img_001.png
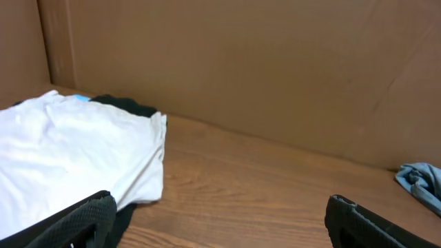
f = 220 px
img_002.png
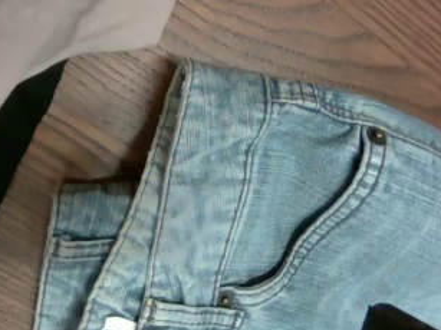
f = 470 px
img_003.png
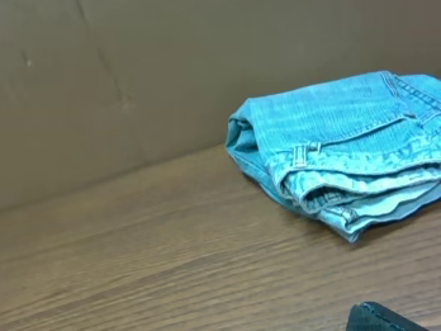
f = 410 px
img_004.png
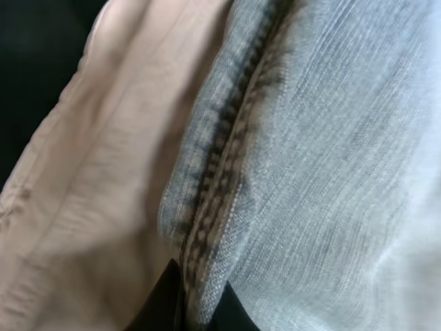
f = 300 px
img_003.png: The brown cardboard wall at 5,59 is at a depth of 53.3 cm.
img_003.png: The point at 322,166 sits 39.4 cm from the camera.
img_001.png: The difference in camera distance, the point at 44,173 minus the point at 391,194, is -25.4 cm.
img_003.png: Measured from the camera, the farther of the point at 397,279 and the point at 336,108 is the point at 336,108.
